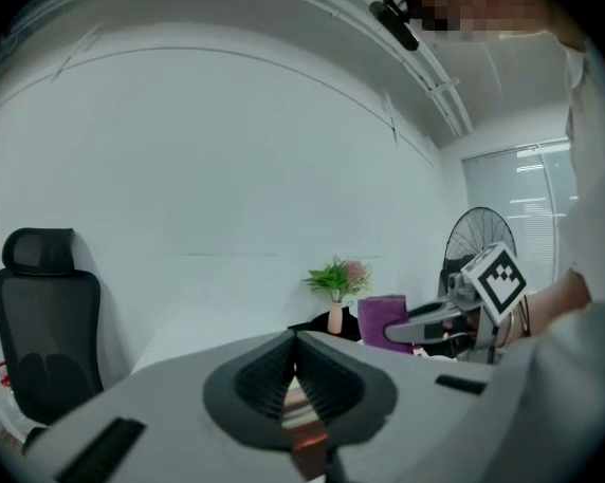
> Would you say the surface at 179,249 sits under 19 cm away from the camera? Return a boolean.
False
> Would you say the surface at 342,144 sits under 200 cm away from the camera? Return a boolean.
True
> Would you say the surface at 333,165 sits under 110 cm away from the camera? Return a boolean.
True
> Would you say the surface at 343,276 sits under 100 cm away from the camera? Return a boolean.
True
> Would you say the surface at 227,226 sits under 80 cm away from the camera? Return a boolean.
True
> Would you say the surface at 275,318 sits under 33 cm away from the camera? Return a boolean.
False
